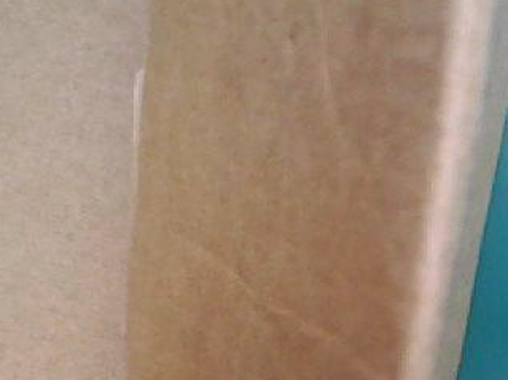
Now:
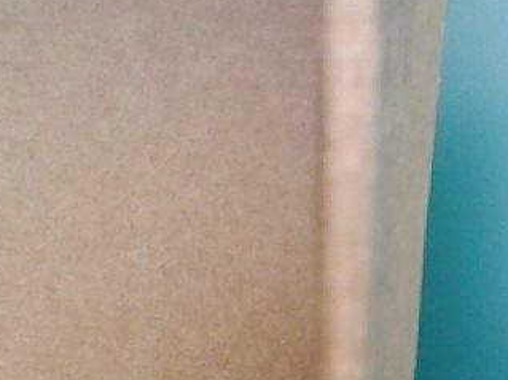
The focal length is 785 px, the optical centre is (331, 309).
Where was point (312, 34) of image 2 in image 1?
out of view
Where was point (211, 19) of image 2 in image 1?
out of view
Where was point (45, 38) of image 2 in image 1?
out of view
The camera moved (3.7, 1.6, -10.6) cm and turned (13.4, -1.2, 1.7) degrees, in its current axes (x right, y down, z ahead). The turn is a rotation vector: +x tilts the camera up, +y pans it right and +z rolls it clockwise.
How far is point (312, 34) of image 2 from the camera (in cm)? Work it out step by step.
Match in image 1: out of view, so can't triangulate
Depth ≈ 16.4 cm
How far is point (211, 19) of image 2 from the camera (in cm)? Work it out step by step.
Match in image 1: out of view, so can't triangulate
Depth ≈ 16.9 cm
